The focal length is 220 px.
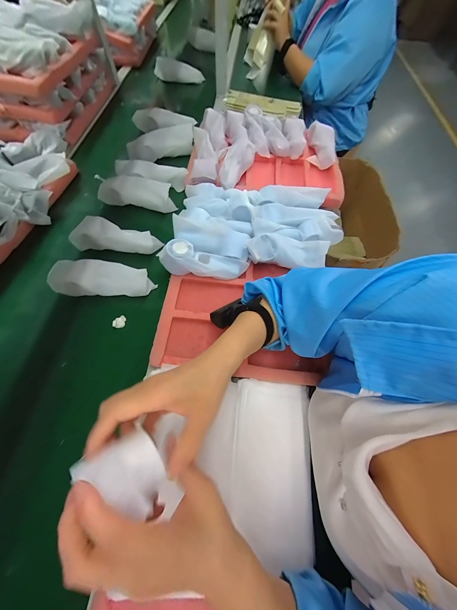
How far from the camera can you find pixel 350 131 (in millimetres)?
1060

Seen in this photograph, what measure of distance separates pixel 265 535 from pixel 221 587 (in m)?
0.165

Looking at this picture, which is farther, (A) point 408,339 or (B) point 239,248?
(B) point 239,248

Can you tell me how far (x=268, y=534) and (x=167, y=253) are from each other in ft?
1.560

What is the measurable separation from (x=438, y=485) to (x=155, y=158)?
86.3 centimetres

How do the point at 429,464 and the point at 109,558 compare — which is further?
the point at 429,464

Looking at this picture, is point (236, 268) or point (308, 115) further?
point (308, 115)

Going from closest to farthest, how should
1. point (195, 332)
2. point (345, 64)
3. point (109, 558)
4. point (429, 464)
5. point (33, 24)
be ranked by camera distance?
point (109, 558)
point (429, 464)
point (195, 332)
point (33, 24)
point (345, 64)

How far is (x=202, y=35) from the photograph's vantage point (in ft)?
3.255

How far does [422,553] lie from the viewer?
166 mm

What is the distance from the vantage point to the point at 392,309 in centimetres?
19.9

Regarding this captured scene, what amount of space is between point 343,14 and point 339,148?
446mm

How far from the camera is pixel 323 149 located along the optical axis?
0.616 metres

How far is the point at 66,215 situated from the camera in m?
0.603

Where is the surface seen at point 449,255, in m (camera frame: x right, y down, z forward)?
(0.198, -0.044, 0.194)

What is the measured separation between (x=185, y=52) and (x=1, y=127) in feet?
3.161

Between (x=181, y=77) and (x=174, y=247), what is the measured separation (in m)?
0.960

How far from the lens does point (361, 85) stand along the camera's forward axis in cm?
95.5

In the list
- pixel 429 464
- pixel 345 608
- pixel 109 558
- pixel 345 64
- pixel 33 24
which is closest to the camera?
pixel 109 558

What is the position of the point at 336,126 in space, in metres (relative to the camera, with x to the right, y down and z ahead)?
(0.521, -0.866, 1.045)

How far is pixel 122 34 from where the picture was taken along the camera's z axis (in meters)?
0.862

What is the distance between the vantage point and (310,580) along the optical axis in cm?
24.3

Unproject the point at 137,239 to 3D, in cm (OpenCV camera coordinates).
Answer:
(-19.8, -14.3, 47.1)
